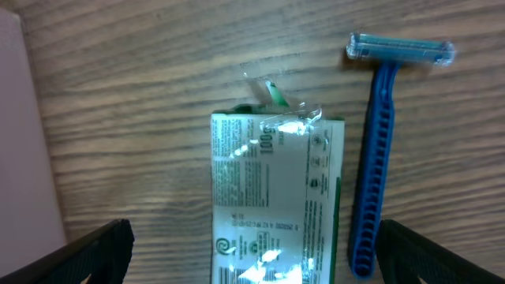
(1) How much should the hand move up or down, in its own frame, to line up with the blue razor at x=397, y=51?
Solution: up by 60 millimetres
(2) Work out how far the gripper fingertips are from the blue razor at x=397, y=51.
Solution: 100 millimetres
